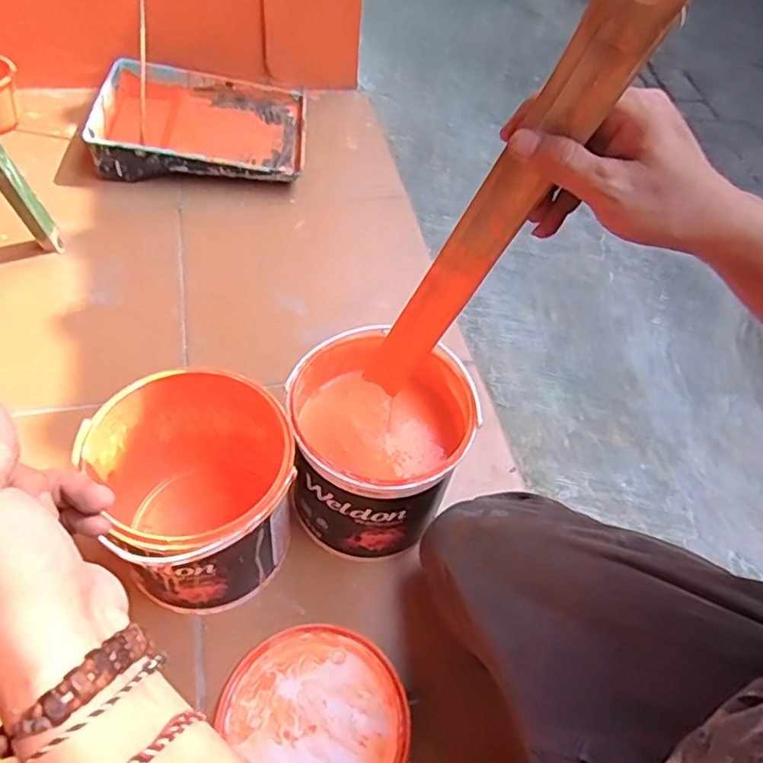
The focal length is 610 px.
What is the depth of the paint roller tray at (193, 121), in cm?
108.7
